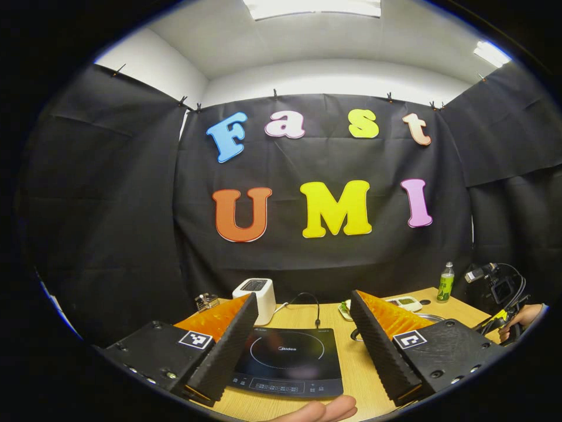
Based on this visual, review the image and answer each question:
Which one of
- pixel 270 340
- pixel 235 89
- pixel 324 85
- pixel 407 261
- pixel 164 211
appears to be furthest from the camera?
pixel 235 89

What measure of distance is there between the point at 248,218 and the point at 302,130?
23.72 inches

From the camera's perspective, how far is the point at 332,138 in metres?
0.914

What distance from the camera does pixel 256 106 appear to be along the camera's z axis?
3.236 ft

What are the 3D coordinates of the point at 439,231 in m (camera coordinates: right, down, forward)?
(0.863, 0.125, 0.749)

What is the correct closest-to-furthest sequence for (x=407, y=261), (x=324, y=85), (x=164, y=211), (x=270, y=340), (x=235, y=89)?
(x=270, y=340) → (x=407, y=261) → (x=164, y=211) → (x=324, y=85) → (x=235, y=89)

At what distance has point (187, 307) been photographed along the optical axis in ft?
2.675

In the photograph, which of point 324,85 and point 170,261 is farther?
point 324,85

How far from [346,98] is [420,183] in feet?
2.481

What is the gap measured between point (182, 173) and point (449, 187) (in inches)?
61.28

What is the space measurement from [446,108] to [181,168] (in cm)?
180.3

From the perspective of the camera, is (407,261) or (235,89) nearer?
(407,261)

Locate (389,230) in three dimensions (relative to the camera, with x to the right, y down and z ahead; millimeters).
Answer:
(526, 109, 798)

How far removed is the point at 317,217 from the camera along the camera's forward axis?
0.870 m

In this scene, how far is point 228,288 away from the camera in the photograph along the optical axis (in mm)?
871

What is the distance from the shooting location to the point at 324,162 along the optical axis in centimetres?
90.0

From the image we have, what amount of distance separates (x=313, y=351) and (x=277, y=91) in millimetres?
1538

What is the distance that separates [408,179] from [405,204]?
0.160m

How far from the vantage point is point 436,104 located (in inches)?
34.68

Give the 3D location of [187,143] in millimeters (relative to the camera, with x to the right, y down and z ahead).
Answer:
(-592, -463, 990)

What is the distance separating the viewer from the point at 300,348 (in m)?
0.373

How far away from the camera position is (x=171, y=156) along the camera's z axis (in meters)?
0.931

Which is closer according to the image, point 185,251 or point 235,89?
point 185,251
